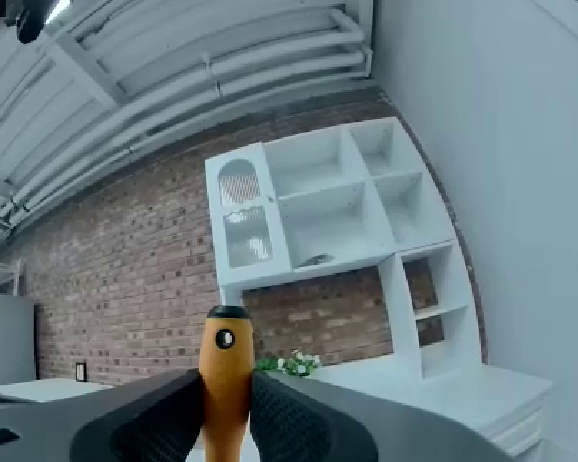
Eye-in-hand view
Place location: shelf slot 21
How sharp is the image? Somewhat soft and blurry
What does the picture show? A gripper holds an orange handle with a dark end in front of a white shelving unit and a brick wall, beneath a ceiling with white pipes.
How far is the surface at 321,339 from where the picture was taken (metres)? about 1.02 m
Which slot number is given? Slot 21
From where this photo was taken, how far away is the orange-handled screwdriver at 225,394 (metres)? about 0.08 m
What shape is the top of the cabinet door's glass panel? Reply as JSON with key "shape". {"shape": "arched"}
